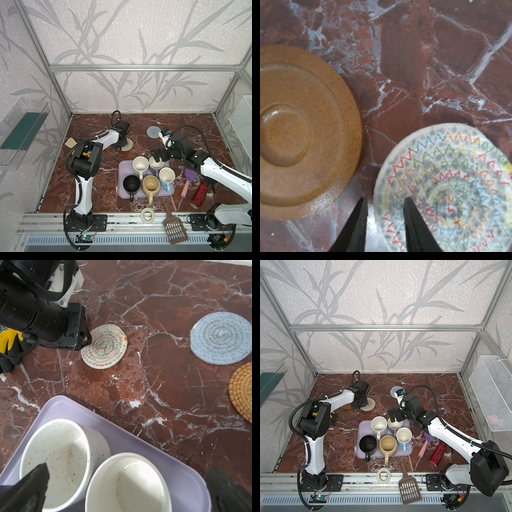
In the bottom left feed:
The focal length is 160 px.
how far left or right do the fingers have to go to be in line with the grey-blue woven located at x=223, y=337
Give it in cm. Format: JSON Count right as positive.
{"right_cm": 18.2}
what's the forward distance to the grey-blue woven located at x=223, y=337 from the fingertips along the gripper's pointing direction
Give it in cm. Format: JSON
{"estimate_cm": 22.8}
